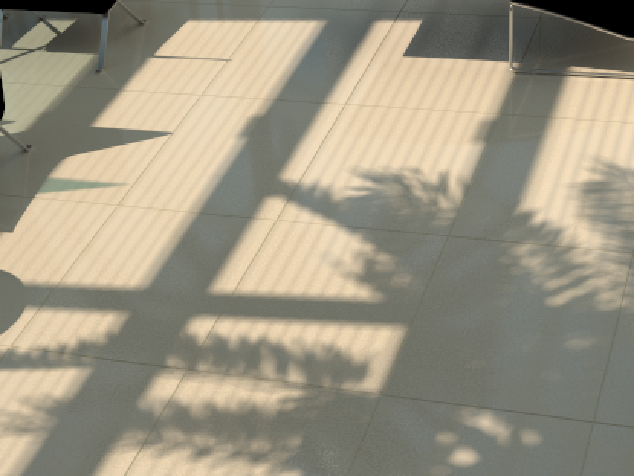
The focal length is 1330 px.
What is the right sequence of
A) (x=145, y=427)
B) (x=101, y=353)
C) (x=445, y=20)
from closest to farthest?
(x=145, y=427) → (x=101, y=353) → (x=445, y=20)

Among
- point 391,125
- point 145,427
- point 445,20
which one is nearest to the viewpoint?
point 145,427

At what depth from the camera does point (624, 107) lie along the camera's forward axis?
689cm

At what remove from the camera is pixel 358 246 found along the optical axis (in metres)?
6.06

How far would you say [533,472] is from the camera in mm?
4734

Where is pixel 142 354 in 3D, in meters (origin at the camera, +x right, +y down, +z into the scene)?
(-0.73, 0.49, 5.54)

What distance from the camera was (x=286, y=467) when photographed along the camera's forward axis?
487 cm

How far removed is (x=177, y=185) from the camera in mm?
6667

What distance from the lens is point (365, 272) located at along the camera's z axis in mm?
5889

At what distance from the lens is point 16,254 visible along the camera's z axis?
6277 mm

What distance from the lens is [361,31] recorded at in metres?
7.93

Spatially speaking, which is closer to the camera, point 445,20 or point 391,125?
point 391,125

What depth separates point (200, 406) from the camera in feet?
17.1

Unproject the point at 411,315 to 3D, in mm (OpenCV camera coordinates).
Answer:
(397, 326, 5593)

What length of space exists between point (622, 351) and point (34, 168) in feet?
10.6

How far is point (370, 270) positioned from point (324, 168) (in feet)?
3.05

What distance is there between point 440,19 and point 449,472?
12.5ft

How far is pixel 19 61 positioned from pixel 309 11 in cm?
174

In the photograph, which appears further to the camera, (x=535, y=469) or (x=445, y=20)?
(x=445, y=20)

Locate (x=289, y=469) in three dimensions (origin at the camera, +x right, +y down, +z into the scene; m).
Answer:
(-0.10, 0.85, 4.87)

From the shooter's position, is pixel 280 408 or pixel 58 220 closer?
pixel 280 408

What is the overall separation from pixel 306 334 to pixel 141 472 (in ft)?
3.26

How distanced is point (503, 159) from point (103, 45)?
2.56m
